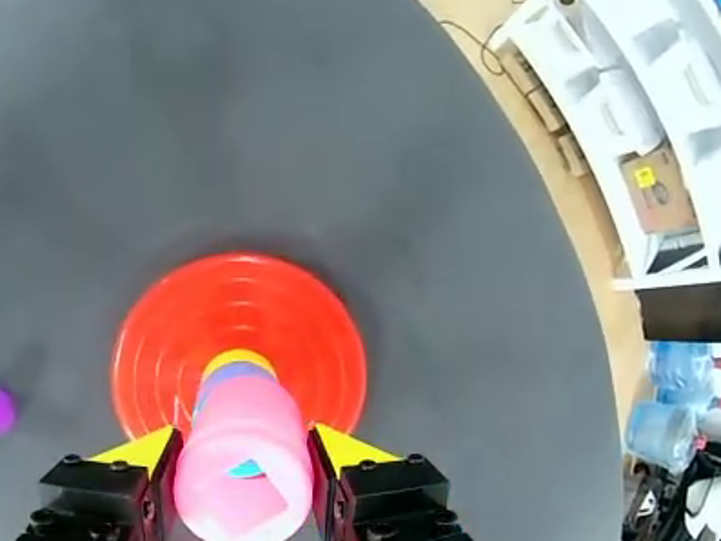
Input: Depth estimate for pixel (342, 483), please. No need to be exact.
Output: Roughly 8 centimetres
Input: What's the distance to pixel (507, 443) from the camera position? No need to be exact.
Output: Roughly 30 centimetres
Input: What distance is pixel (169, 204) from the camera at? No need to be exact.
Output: Roughly 24 centimetres
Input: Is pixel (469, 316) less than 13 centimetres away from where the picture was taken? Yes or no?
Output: No
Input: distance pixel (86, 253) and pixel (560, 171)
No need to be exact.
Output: Roughly 157 centimetres
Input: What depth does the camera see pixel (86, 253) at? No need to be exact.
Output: Roughly 22 centimetres
